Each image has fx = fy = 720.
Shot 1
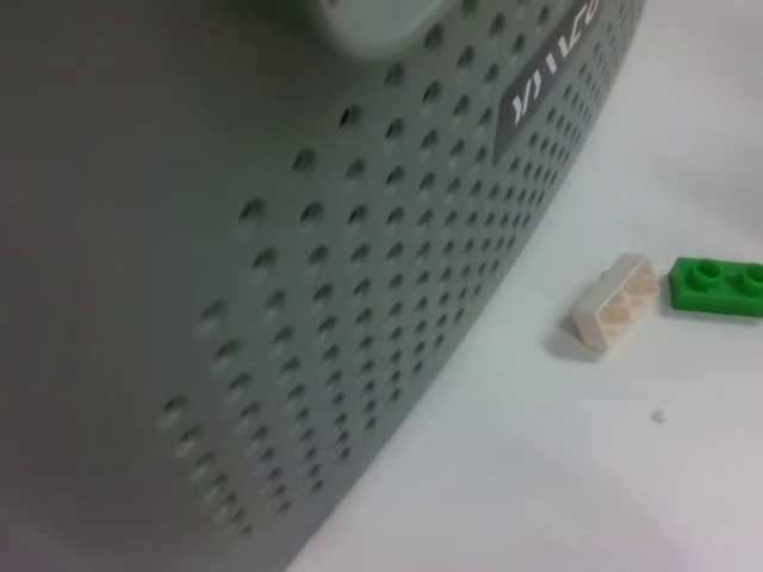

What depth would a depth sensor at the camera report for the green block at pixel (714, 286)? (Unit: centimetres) 24
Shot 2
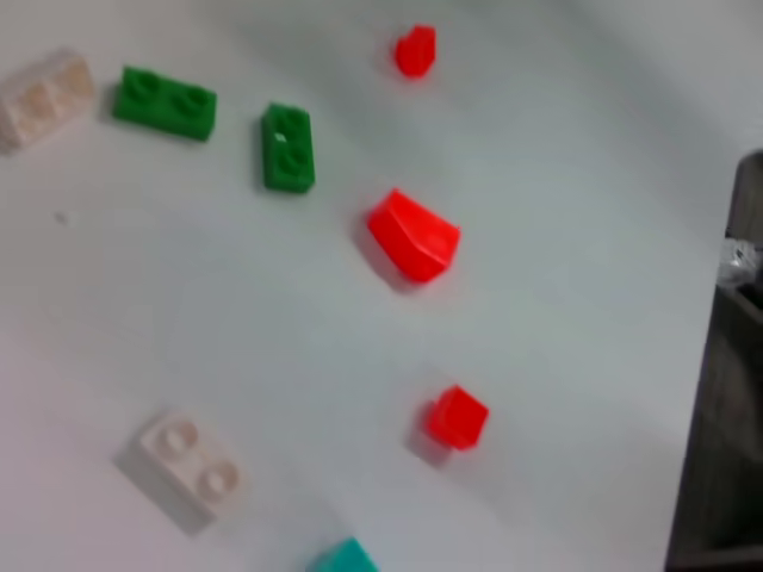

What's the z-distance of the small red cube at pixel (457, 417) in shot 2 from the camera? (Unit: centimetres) 24
